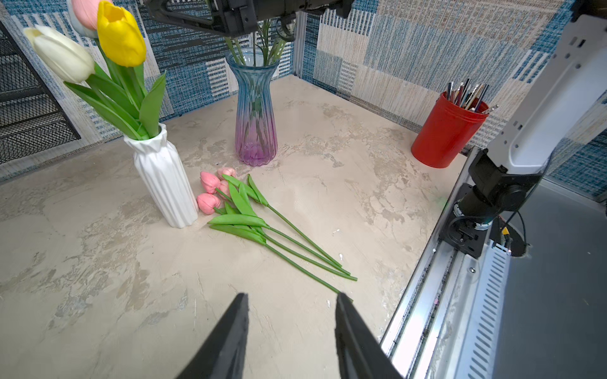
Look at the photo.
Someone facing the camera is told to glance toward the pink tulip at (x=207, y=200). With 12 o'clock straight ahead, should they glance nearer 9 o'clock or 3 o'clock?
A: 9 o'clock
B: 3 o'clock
B: 3 o'clock
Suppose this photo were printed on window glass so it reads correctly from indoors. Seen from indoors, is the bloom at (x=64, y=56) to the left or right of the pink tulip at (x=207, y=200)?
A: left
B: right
A: left
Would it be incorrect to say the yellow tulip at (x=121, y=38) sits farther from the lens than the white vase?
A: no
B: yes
B: yes
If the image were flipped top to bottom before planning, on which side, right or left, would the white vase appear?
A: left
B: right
A: left
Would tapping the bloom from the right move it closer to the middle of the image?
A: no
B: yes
A: no
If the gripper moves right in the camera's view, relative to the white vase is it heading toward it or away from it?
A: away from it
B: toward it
A: away from it
